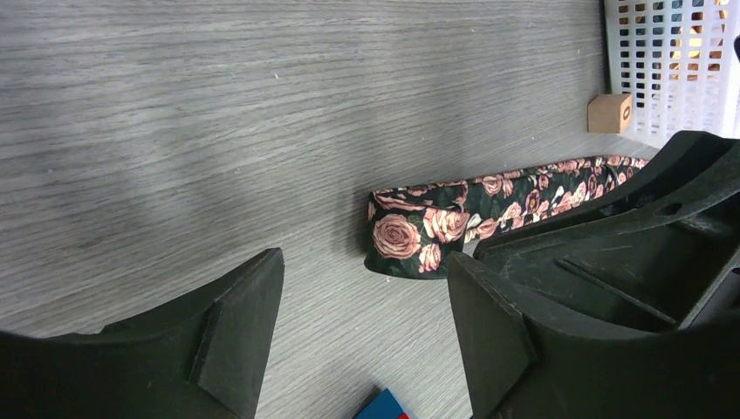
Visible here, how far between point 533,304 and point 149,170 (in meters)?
0.129

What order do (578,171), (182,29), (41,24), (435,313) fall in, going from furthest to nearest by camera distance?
(578,171) → (435,313) → (182,29) → (41,24)

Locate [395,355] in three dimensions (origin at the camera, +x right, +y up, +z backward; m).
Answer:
(0.017, -0.094, -0.243)

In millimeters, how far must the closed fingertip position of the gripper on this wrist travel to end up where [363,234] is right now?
56

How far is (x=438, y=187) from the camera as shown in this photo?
0.228m

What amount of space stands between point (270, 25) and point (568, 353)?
0.151 meters

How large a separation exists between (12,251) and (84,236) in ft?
0.057

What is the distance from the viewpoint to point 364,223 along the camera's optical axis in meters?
0.203

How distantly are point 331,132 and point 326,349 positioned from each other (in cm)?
11.4

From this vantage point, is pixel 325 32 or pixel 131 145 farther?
pixel 325 32

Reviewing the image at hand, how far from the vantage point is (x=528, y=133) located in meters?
0.305

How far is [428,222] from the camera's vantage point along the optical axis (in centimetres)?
17.9

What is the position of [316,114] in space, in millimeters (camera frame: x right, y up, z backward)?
(-25, 43, -172)

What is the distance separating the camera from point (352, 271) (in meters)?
0.205

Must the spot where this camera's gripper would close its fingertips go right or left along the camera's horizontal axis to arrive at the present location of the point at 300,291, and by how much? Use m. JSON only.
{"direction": "left", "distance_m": 0.031}

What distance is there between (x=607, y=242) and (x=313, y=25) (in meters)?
0.158

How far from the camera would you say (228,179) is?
0.494 feet

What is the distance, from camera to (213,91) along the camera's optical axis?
141 mm

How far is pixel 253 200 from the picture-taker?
15.9 cm

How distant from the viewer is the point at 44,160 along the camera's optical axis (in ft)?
0.369

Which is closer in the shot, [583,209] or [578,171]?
[583,209]

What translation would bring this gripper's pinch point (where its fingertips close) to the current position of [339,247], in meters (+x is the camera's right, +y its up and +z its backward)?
(-0.013, -0.001, -0.046)

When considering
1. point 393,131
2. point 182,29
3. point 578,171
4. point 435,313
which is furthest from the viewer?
point 578,171

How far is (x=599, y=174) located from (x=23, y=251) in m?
0.461

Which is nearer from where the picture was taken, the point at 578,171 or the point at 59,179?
the point at 59,179

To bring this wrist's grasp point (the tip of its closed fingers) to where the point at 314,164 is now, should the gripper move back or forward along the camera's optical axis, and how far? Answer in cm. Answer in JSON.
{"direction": "forward", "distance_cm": 2.7}

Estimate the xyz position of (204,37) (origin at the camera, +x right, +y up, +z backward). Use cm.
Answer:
(-6.0, 6.2, -13.5)
